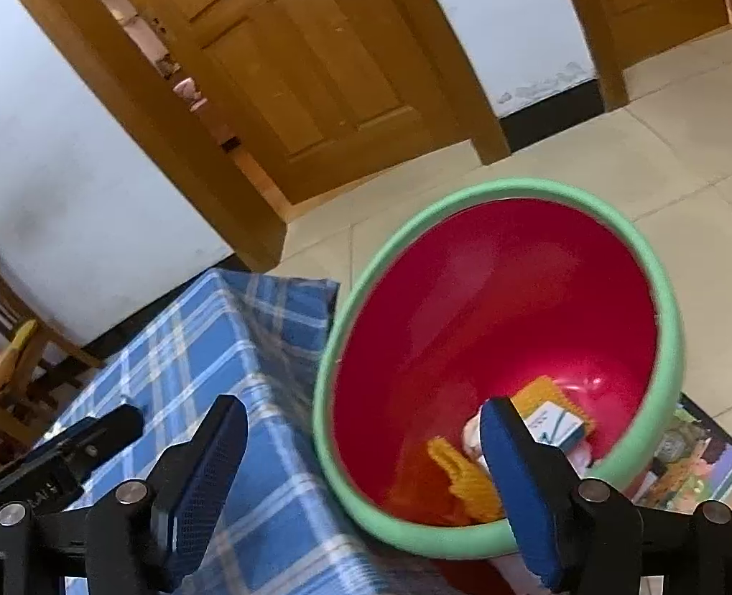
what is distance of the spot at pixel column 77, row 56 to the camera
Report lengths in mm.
972 millimetres.
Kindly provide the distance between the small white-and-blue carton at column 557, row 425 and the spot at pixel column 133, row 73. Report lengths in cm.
144.4 centimetres.
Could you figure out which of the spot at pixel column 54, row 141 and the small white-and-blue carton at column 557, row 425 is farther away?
The spot at pixel column 54, row 141.
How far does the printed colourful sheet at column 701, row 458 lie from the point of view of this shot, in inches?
12.6 inches.
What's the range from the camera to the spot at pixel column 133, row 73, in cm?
113.4 centimetres.
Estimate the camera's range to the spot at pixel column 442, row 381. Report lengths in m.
0.415 metres.
